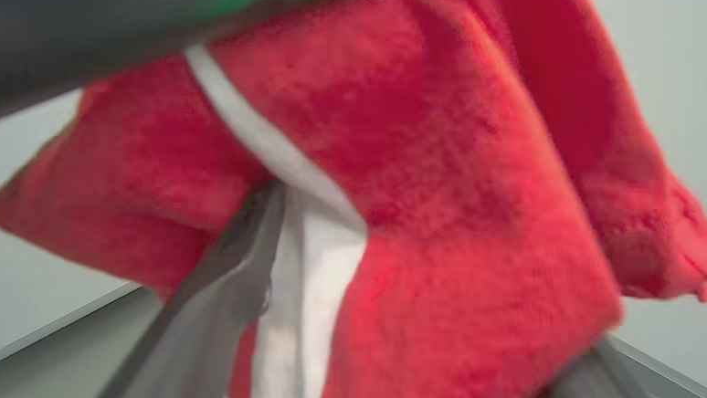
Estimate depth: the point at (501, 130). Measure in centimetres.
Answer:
7.3 centimetres
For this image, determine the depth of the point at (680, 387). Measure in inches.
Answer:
24.7 inches
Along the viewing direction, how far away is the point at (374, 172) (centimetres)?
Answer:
8.5 centimetres
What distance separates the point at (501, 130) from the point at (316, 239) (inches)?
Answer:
1.7 inches
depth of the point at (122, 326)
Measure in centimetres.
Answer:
69.4 centimetres
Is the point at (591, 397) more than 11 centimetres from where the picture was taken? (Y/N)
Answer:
N
